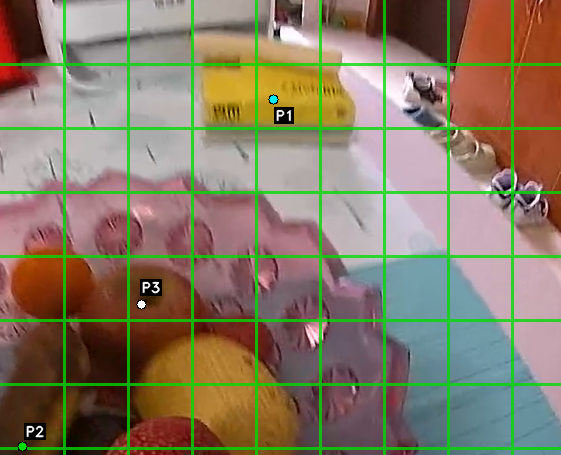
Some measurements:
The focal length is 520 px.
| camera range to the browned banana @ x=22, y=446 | 14.7cm |
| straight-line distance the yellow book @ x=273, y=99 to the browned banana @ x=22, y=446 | 35.9cm |
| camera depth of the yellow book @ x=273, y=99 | 44.2cm |
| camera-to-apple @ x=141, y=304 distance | 23.3cm |
